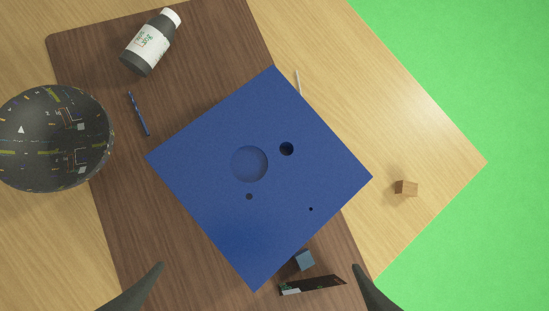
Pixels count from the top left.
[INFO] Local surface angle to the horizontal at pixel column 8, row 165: 65°
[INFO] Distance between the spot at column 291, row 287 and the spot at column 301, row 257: 42 mm
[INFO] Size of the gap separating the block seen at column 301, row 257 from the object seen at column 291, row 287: 16 mm
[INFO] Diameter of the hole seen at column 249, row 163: 49 mm
